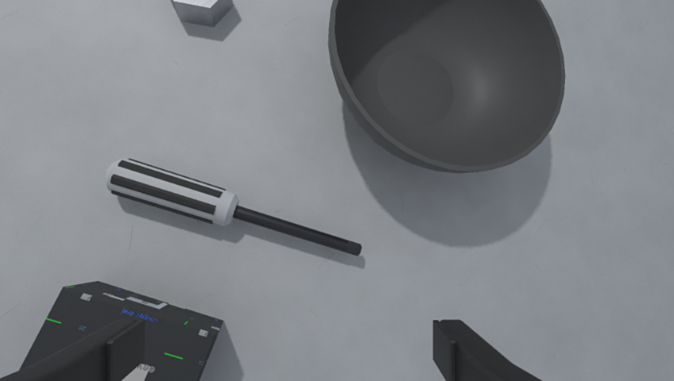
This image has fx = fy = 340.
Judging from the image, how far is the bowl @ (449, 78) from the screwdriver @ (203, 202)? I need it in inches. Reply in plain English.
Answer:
The distance from the bowl @ (449, 78) to the screwdriver @ (203, 202) is 8.2 inches.
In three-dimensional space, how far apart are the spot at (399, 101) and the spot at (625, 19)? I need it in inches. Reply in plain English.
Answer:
The distance of the spot at (399, 101) from the spot at (625, 19) is about 10.8 inches.
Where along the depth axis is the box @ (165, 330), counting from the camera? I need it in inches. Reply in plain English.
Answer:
The z-distance from the camera to the box @ (165, 330) is 6.6 inches.
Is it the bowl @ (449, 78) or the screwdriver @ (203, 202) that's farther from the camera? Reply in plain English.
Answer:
From the camera's viewpoint, the farther of the bowl @ (449, 78) and the screwdriver @ (203, 202) is the bowl.
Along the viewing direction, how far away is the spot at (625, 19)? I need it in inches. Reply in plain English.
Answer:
Seen from the camera, the spot at (625, 19) lies at a depth of 13.4 inches.
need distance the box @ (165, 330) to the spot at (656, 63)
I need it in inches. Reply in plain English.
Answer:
Taking depth into account, the box @ (165, 330) and the spot at (656, 63) are 18.9 inches apart.
